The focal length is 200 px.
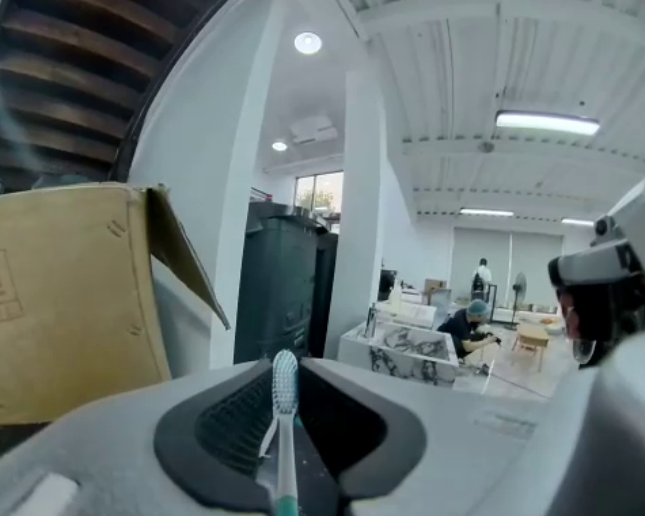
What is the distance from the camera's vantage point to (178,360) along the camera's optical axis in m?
0.616

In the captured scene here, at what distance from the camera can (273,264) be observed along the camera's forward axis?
0.836m

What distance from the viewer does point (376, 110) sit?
4.030 ft

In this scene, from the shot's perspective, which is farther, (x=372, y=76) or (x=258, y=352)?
(x=372, y=76)

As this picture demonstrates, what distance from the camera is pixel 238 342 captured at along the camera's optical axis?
0.764 m

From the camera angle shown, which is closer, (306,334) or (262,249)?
(262,249)

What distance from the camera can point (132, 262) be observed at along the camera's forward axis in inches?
6.39

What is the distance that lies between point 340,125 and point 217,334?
581.4 cm

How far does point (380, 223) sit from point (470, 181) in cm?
355.3

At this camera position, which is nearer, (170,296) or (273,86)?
(170,296)

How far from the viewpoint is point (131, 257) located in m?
0.160

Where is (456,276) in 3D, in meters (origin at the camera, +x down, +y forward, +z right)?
(0.489, 5.259, 3.689)

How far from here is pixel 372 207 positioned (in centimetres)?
121.1

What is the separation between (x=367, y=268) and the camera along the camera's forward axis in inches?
47.50

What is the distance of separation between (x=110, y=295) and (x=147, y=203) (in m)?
0.111

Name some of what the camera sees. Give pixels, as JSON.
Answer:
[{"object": "white toothbrush", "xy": [281, 451]}]

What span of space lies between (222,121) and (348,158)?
0.899 metres

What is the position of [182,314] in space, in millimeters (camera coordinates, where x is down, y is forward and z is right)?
(202, 605, -486)
